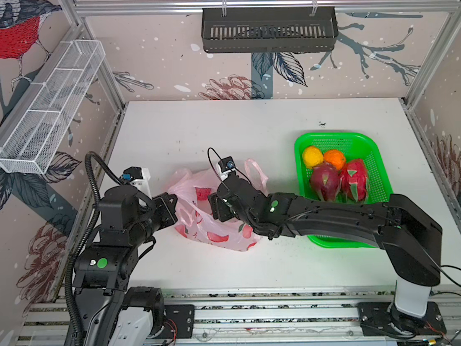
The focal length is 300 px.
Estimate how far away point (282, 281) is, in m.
0.815
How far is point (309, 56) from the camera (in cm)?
115.2
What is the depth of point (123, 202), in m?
0.530
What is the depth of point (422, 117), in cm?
124.0
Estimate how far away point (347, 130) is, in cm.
116.9
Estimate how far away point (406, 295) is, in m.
0.592
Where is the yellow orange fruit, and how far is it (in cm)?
(312, 157), 99.0 cm
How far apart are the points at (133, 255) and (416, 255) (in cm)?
45.4
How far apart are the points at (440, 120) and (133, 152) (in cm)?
112.3
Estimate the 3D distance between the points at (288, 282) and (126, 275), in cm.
46.9
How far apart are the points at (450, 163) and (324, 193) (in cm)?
48.8
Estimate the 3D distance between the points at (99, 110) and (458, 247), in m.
1.273
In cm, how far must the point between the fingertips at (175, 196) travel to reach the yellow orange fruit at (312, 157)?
46.2
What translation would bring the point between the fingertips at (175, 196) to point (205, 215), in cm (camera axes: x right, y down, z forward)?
7.2, 4.6, 0.0
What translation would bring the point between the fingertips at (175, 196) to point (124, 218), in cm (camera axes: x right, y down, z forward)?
-3.7, -1.1, -21.7
